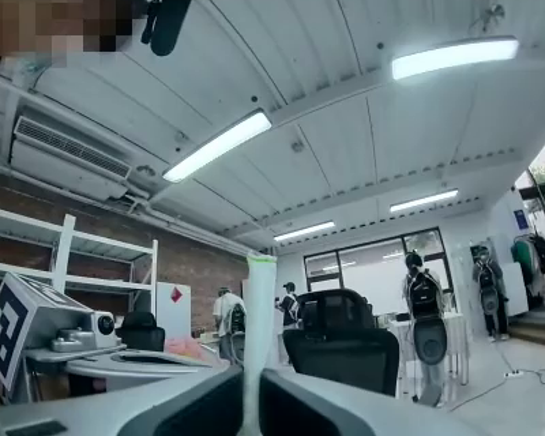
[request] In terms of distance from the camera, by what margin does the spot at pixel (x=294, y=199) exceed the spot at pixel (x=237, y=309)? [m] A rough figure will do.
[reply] approx. 0.8 m
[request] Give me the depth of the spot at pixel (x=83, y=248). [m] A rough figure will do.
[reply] approx. 1.7 m
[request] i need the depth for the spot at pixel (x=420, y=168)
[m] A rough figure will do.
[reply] approx. 2.8 m
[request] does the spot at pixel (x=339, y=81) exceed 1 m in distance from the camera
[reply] yes
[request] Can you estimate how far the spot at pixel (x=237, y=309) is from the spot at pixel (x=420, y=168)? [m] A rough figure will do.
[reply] approx. 3.3 m
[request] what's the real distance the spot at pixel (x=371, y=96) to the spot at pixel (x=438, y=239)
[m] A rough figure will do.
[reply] approx. 3.6 m
